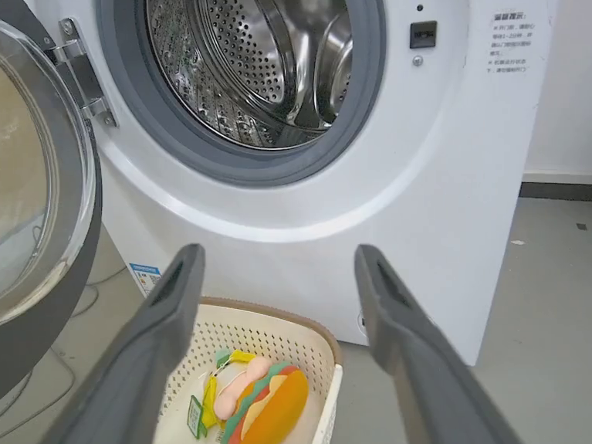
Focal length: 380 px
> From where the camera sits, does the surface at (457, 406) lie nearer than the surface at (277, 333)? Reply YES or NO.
YES
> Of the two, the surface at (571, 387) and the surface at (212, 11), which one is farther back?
Farther: the surface at (212, 11)
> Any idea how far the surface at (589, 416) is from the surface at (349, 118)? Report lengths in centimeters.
Best guess: 51 cm.
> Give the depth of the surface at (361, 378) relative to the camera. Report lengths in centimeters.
Estimated at 59 cm.
